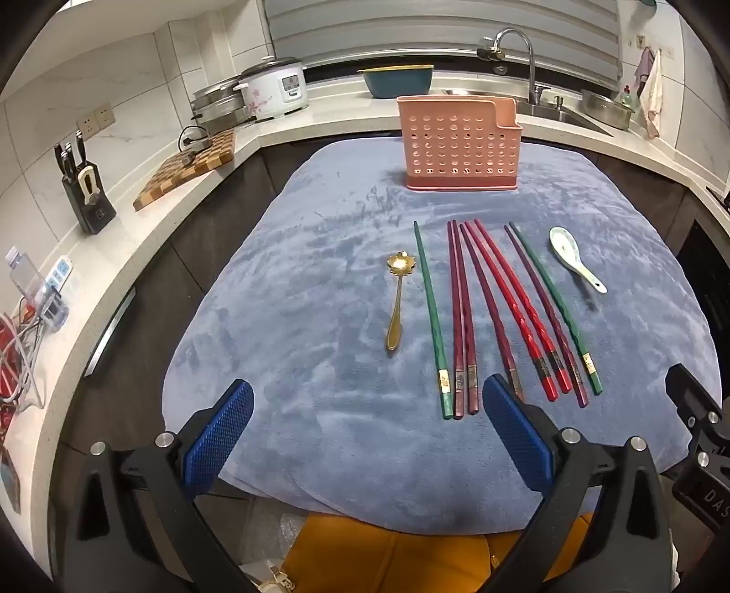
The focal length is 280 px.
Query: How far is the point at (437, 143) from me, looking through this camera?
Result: 34.9 centimeters.
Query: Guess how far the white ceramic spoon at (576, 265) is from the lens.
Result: 24.7 centimeters.
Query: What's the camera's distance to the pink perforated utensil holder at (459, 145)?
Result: 34.4 centimeters.
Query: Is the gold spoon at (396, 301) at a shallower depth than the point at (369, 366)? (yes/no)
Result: No.
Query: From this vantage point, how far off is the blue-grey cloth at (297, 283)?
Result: 29.9 centimeters.
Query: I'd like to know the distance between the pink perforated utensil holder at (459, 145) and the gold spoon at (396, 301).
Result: 25.6 centimeters.
